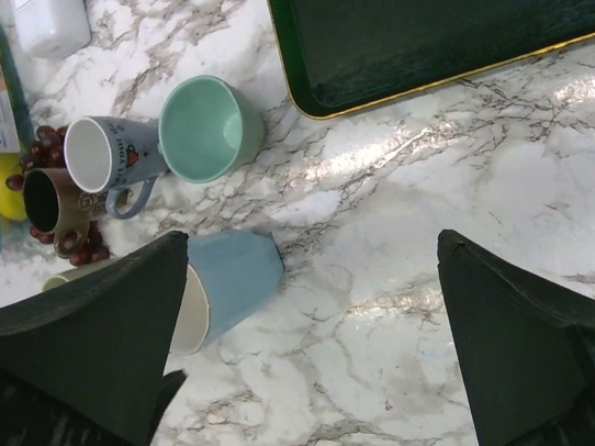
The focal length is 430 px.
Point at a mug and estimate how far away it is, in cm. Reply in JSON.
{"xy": [112, 154], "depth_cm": 37.1}
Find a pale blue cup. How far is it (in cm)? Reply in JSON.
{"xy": [234, 272], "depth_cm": 33.7}
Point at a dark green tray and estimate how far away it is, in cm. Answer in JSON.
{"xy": [390, 7], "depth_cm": 32.5}
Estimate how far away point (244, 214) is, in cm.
42.2
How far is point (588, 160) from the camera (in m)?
0.278
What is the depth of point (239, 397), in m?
0.456
